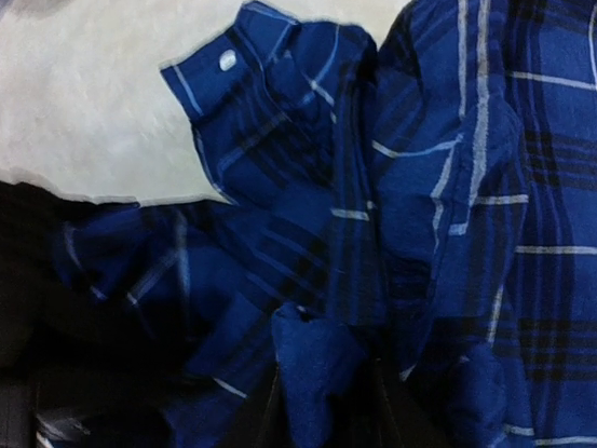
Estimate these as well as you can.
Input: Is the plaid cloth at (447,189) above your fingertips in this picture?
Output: yes
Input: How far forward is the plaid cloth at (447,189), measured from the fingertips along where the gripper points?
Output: 48 mm
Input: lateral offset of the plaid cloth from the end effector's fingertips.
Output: 42 mm to the right
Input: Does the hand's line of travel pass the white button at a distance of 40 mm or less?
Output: no
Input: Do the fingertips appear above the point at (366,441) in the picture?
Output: yes
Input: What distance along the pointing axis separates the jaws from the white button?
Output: 187 mm
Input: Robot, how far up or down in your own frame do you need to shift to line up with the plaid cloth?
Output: 35 mm up
